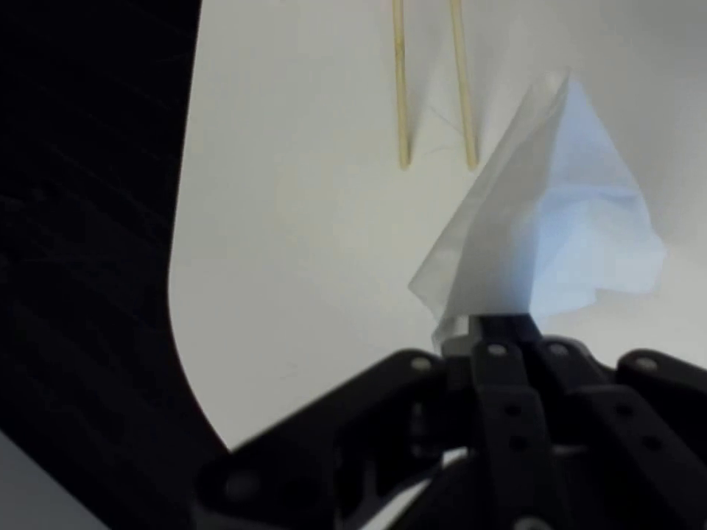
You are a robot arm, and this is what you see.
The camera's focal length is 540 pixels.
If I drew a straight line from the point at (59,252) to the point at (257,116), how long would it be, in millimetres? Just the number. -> 1890
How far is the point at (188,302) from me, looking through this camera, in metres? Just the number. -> 0.446
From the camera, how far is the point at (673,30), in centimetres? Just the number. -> 23.0
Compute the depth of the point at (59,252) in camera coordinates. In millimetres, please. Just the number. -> 1980
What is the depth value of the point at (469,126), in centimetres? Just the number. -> 28.6
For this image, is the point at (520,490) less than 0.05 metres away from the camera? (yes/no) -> no
